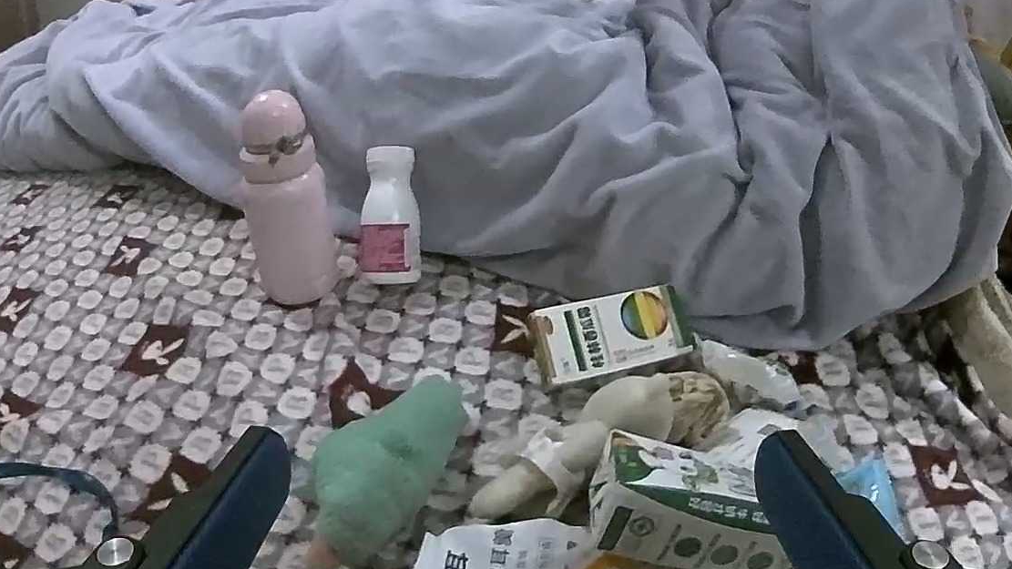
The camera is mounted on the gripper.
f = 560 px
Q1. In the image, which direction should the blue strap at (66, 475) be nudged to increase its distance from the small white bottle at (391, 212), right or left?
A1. Left.

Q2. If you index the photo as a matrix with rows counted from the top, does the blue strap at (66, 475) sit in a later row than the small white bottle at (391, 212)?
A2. Yes.

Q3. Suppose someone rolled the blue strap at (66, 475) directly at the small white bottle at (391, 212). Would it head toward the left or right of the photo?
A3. Right.

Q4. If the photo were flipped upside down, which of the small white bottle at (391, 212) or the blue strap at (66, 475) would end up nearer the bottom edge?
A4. The small white bottle.

